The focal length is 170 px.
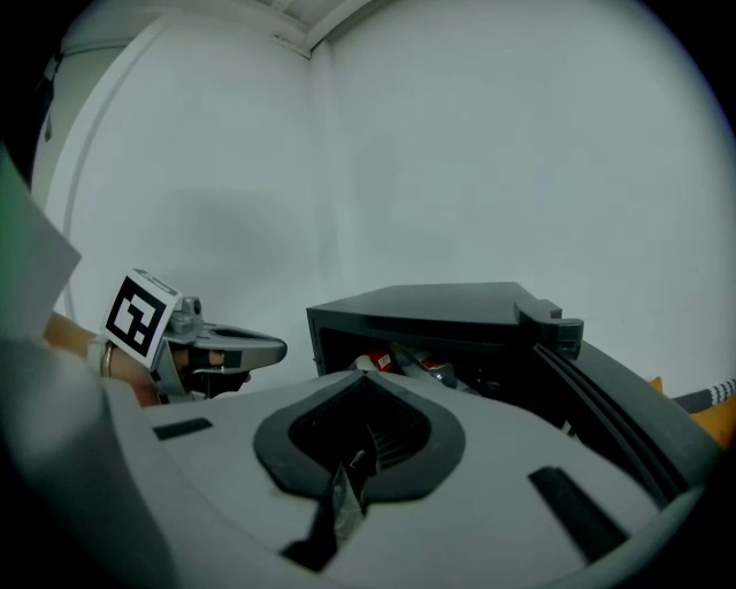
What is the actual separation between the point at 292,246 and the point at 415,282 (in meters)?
0.503

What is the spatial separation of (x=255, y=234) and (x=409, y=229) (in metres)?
0.546

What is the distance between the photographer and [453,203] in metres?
0.439

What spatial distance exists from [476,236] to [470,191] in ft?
0.420

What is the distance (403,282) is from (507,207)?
1.263ft

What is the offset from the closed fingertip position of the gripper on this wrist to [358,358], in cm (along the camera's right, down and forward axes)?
(-1.4, 9.9, 26.0)

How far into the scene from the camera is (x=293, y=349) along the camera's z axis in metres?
0.656

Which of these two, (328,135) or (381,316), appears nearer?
(381,316)

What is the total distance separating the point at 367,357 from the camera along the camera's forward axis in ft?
1.178

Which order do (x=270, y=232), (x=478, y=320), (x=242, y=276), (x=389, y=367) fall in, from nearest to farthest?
(x=478, y=320)
(x=389, y=367)
(x=242, y=276)
(x=270, y=232)

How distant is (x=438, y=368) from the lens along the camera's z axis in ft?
0.889

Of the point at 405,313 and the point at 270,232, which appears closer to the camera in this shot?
the point at 405,313

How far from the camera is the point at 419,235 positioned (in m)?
0.522

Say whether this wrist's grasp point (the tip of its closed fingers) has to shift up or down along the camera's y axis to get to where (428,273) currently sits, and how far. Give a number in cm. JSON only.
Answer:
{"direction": "up", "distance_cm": 10.3}

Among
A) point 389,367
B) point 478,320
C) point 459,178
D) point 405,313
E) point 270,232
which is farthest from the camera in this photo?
point 270,232

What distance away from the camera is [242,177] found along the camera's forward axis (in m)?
0.489

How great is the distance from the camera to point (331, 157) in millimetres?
626

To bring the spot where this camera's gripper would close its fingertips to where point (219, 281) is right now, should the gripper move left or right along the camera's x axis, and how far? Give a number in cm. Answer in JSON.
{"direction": "left", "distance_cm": 47.1}

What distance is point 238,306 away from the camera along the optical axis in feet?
1.669

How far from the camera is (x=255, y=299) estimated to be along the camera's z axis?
0.557 m

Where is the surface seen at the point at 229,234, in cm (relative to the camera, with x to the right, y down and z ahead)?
(-46.7, -18.6, 48.1)

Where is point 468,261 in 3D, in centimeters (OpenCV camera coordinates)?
(28.4, -7.8, 44.5)

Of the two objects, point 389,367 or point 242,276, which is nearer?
point 389,367

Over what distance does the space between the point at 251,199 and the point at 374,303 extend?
0.606m

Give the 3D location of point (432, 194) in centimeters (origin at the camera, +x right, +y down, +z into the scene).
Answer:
(19.8, -28.6, 47.1)

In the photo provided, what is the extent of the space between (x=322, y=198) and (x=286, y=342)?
2.009ft

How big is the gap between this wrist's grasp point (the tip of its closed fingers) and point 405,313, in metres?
0.133
